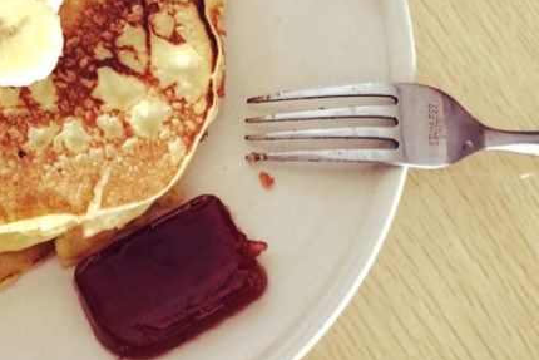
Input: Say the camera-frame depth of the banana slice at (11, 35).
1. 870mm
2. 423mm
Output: 2. 423mm
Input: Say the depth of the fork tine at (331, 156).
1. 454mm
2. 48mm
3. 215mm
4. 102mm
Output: 1. 454mm
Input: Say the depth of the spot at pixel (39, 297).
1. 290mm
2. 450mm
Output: 2. 450mm
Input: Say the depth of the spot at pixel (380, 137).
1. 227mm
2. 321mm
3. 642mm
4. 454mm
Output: 4. 454mm
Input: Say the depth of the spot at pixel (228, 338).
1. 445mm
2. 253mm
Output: 1. 445mm
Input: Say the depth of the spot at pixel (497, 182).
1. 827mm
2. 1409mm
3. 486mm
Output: 3. 486mm
